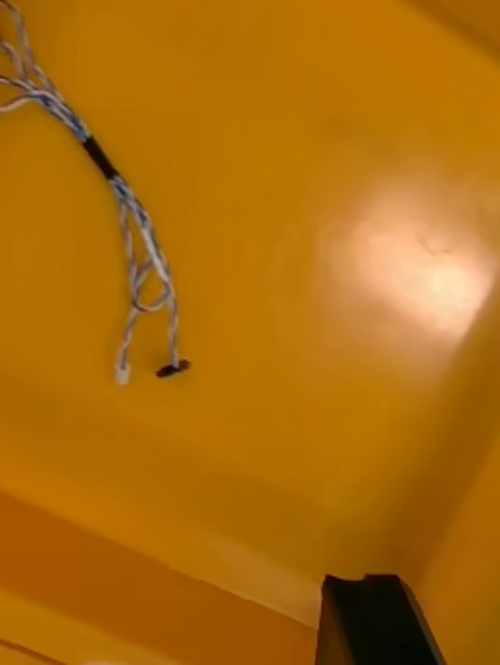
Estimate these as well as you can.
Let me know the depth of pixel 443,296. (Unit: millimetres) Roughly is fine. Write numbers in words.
three hundred fifty-six millimetres
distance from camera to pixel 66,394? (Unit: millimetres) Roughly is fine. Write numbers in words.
three hundred thirteen millimetres
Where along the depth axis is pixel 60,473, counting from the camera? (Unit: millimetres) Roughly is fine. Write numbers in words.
three hundred twenty millimetres
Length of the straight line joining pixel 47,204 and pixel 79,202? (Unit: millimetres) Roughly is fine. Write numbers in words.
thirteen millimetres
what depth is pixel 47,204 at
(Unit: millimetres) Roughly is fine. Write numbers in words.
two hundred ninety-four millimetres
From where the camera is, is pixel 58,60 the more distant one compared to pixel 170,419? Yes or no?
no
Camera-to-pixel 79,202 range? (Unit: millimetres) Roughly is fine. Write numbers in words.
two hundred ninety-eight millimetres
